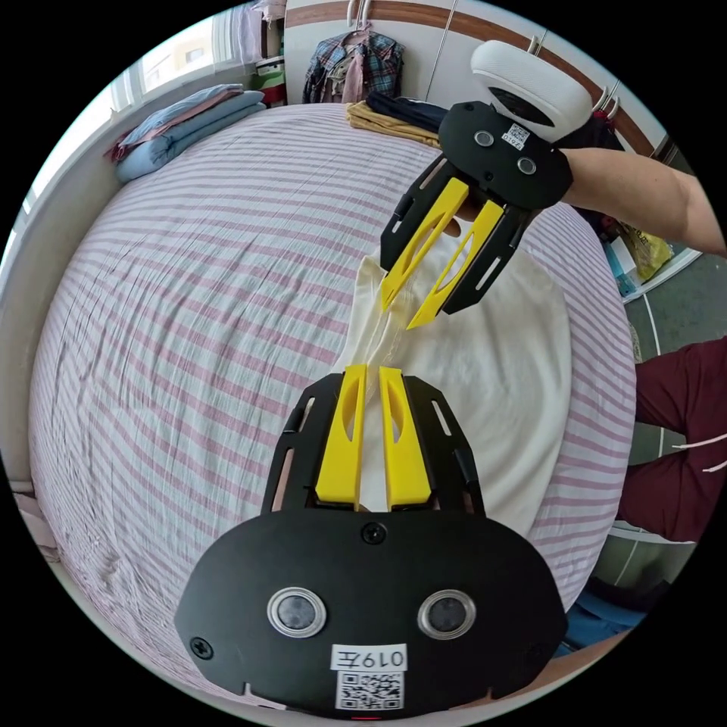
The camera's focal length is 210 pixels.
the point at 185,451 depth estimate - 166 mm
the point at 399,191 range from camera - 269 mm
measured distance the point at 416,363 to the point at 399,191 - 285 mm
